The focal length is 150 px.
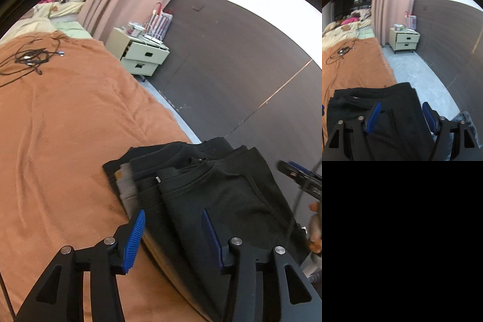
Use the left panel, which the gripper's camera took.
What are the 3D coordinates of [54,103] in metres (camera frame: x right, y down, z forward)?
(-0.202, -0.112, 0.223)

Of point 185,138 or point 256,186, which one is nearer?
point 256,186

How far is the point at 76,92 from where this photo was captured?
0.859 ft

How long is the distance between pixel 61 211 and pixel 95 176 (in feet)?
0.225

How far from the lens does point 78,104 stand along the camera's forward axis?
0.819 ft

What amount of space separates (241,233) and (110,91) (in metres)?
0.377

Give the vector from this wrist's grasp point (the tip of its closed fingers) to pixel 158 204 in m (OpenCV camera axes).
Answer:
(-0.012, 0.002, 0.029)

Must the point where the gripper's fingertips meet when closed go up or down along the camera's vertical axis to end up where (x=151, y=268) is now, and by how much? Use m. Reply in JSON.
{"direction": "down", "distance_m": 0.096}

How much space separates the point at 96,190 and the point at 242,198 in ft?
0.706

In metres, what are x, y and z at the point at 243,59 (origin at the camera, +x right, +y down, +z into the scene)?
(0.527, -0.690, 0.735)

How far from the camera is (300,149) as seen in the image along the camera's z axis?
2.216 ft

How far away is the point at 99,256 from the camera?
0.061 meters

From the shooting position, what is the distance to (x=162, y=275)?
16.4 centimetres

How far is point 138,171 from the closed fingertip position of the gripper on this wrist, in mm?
63

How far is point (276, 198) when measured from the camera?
0.214 m

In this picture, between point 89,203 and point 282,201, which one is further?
point 282,201

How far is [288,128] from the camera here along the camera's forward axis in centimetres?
69.8

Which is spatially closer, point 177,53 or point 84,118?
point 84,118

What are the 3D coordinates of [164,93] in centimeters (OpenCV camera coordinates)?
(2.0, -59.2, 125.3)

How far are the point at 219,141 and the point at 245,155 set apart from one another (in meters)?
0.074

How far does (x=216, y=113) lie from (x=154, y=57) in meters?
0.668

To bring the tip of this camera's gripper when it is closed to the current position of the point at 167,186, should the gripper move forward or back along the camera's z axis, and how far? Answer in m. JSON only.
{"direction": "forward", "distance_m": 0.034}

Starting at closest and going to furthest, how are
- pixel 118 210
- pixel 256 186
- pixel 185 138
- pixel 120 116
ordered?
pixel 118 210 < pixel 256 186 < pixel 120 116 < pixel 185 138

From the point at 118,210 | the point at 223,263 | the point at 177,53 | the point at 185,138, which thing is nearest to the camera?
the point at 223,263

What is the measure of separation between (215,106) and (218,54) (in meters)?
0.404

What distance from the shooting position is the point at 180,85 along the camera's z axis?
3.688 feet

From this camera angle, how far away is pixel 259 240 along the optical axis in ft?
0.573
